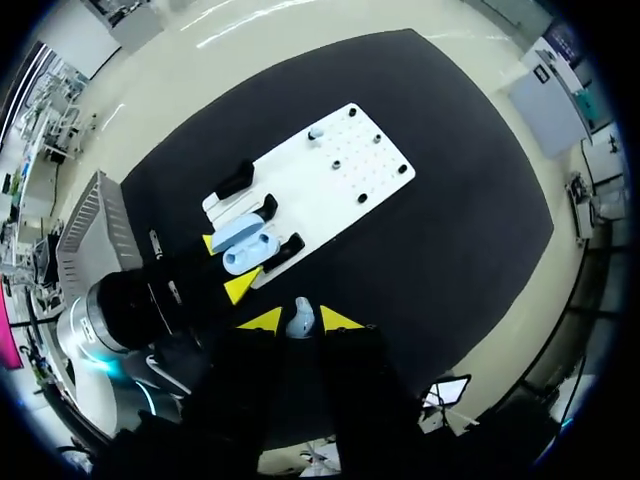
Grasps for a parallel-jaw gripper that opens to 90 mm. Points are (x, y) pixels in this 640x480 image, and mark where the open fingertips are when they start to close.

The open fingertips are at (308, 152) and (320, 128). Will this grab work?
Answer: Yes

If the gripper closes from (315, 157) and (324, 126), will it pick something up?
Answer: Yes

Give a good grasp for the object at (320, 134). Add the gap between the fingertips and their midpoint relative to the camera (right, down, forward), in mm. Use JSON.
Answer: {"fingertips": [[304, 149], [329, 132]], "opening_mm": 47, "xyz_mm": [13, -136, 289]}

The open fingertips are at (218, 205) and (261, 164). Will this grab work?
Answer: Yes

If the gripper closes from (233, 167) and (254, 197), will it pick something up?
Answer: Yes

